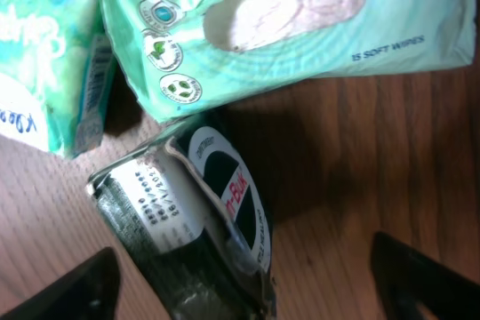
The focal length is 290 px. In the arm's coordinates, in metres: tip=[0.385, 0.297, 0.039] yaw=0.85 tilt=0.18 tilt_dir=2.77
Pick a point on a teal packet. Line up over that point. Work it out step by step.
Teal packet: pixel (207, 52)
Spot straight below the gripper: (235, 264)
Error right in the image ~ -0.009 m
Error up in the image ~ 0.066 m
Image right, in the arm's axes = (cos(yaw), sin(yaw)) = (cos(0.85), sin(0.85)) = (0.660, 0.751)
Image up, in the arm's axes = (-sin(yaw), cos(yaw)) = (-0.751, 0.660)
Move = error right * image right + error up * image up = -0.009 * (0.660, 0.751) + 0.066 * (-0.751, 0.660) = (-0.056, 0.037) m
New position = tip + move = (0.385, 0.297) + (-0.056, 0.037) = (0.329, 0.334) m
Length of the move = sqrt((-0.056)**2 + 0.037**2) = 0.067 m
Lined up before the move (within 0.02 m)? 0.067 >= 0.02, so no
